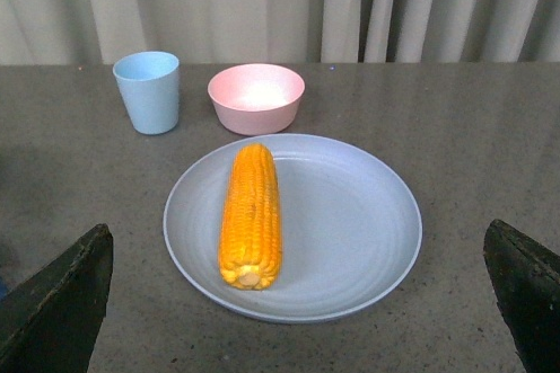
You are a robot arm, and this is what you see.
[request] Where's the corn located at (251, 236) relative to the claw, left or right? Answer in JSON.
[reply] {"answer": "left"}
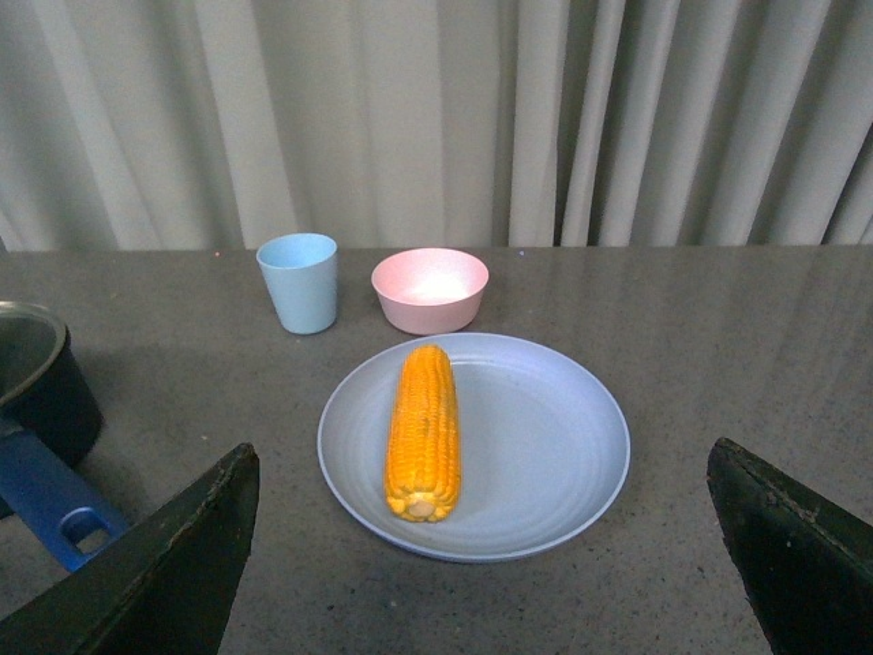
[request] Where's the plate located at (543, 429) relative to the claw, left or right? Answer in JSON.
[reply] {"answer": "right"}
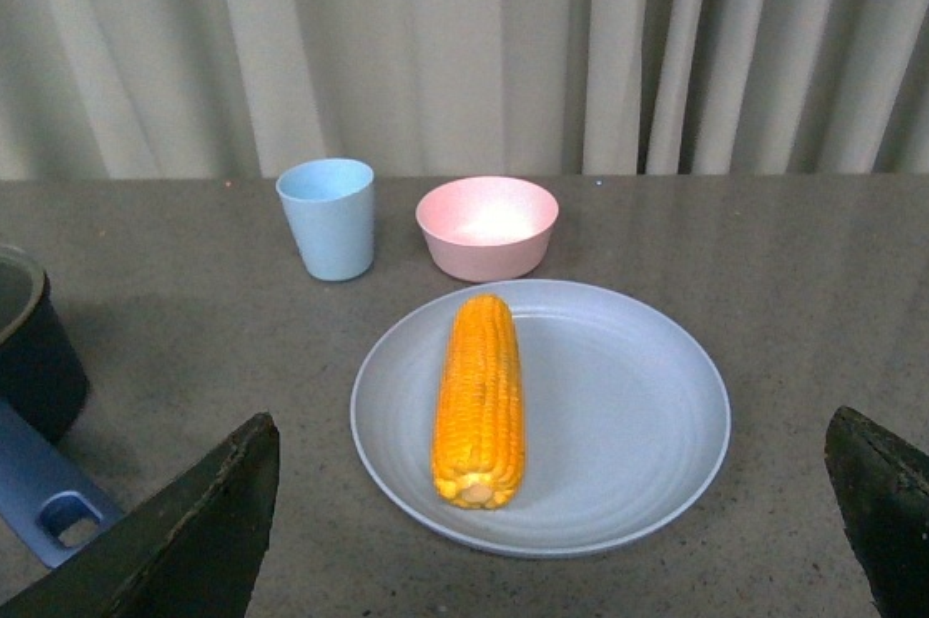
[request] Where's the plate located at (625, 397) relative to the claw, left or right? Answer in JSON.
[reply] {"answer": "right"}
